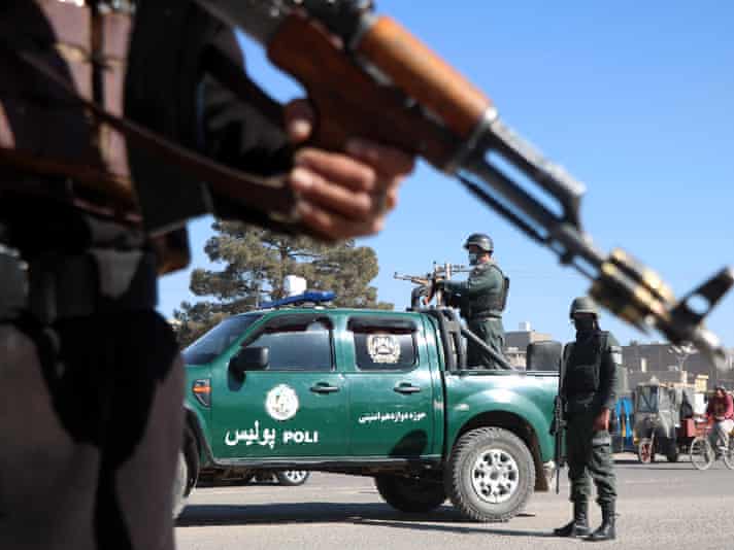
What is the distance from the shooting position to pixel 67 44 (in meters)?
1.74

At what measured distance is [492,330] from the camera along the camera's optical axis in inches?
425

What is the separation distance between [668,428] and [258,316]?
21529mm

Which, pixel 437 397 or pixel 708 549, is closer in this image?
pixel 708 549

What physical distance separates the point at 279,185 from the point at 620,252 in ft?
1.75

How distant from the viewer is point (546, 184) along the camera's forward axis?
1.71 meters

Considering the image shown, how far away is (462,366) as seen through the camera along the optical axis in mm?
10181

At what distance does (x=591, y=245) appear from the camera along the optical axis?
1697 millimetres

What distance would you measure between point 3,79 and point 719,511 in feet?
35.2

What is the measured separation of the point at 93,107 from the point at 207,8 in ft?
0.75

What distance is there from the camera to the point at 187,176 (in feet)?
5.44

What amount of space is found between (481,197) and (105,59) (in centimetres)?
65

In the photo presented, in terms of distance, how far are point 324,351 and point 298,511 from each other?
8.89 ft

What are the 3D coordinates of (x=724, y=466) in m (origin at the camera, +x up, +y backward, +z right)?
(-4.33, -24.75, 8.08)

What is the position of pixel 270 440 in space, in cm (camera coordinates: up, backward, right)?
(-139, -919, -81)

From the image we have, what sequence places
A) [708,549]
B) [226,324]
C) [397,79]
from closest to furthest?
[397,79] → [708,549] → [226,324]

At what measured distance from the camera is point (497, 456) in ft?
32.1

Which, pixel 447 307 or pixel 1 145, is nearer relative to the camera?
pixel 1 145

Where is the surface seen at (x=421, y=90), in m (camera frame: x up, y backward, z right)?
(0.27, -1.59, 0.08)

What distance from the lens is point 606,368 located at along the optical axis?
29.7ft

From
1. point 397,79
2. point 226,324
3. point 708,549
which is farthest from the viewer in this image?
point 226,324

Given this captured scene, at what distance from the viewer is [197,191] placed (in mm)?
1667

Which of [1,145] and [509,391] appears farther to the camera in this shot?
[509,391]
